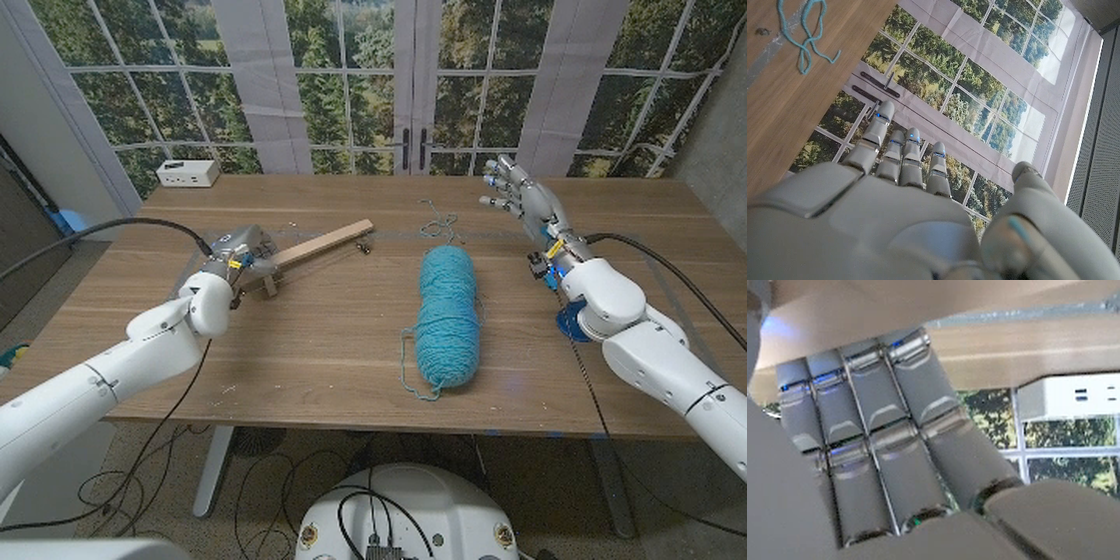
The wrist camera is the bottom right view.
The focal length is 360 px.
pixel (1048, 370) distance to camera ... 49.9 centimeters
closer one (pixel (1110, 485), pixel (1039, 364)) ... pixel (1039, 364)
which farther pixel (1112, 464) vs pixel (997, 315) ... pixel (1112, 464)
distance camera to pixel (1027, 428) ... 59.0 centimeters
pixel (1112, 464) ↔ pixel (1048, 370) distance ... 18.6 centimeters
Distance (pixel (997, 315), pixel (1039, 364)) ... 17.9 centimeters
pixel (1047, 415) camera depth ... 51.5 centimeters
